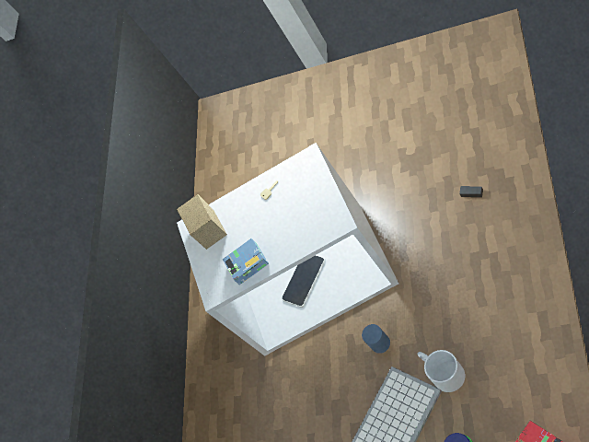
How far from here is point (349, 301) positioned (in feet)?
6.729

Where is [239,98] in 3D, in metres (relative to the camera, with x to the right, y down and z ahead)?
(-0.166, -0.369, 2.527)

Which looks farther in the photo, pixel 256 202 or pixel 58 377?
pixel 58 377

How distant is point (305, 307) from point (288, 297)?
51mm

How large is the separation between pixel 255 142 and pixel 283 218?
23.70 inches

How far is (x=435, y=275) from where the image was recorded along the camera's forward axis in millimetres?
2009

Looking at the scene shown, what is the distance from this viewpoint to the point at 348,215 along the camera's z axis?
5.932 feet

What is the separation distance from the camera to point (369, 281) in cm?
205.4

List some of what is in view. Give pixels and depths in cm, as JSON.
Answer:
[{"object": "cylinder", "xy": [375, 338], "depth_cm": 192.3}, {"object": "mug", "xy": [444, 370], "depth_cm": 189.1}]

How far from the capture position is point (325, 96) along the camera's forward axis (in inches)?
94.46

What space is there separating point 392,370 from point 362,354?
0.094 metres

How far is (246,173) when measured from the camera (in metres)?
2.385

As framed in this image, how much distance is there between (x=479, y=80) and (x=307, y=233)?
0.721 m

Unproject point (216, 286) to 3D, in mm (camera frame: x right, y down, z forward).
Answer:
(-173, 146, 1861)

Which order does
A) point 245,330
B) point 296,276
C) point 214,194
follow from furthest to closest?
1. point 214,194
2. point 296,276
3. point 245,330

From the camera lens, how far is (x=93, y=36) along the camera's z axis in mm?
4247

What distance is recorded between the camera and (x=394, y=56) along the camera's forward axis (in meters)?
2.365

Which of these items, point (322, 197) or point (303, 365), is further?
point (303, 365)
